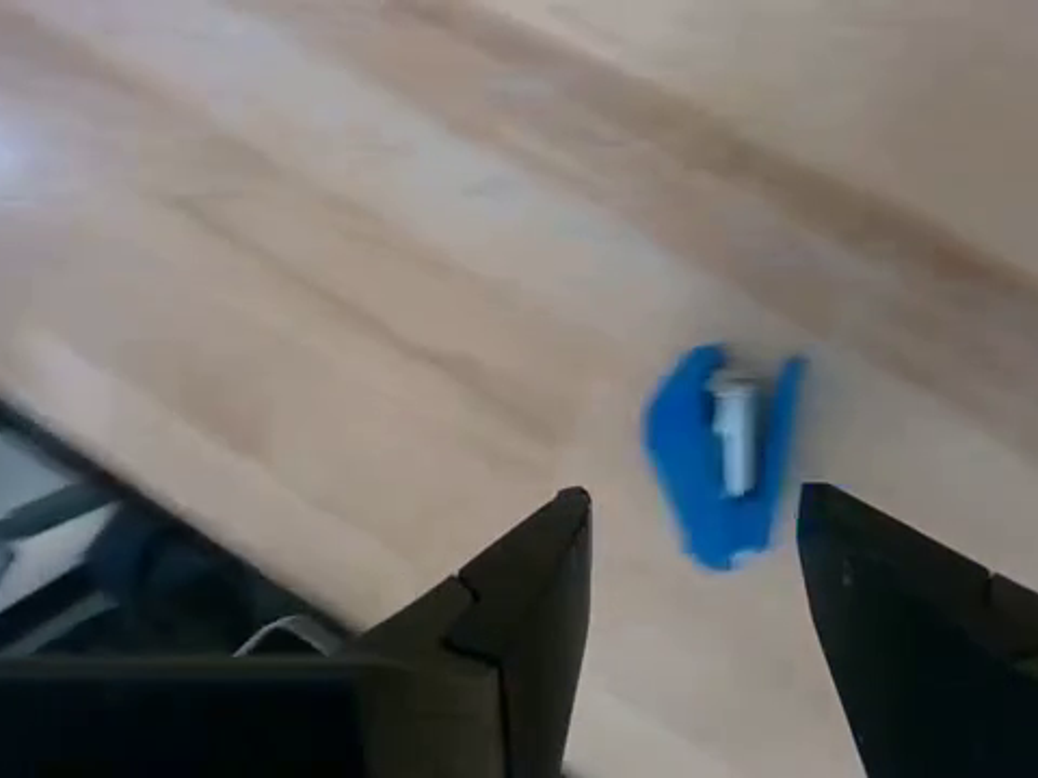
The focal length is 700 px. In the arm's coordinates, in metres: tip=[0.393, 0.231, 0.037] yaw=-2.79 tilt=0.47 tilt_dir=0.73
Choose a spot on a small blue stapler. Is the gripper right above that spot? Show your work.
Small blue stapler: at (725, 450)
Spot straight below the gripper: (727, 456)
Gap right in the image ≈ 0.000 m
Gap up in the image ≈ 0.001 m
Image right, in the arm's axes = (cos(yaw), sin(yaw)) = (cos(-2.79), sin(-2.79)) = (-0.939, -0.344)
Image up, in the arm's axes = (-sin(yaw), cos(yaw)) = (0.344, -0.939)
Move = gap right * image right + gap up * image up = 0.000 * (-0.939, -0.344) + 0.001 * (0.344, -0.939) = (0.000, -0.001) m
Target = tip + move = (0.393, 0.231) + (0.000, -0.001) = (0.393, 0.230) m
Distance to move = sqrt(0.000^2 + (-0.001)^2) = 0.001 m
Lined up (within 0.02 m)? 0.001 < 0.02, so yes
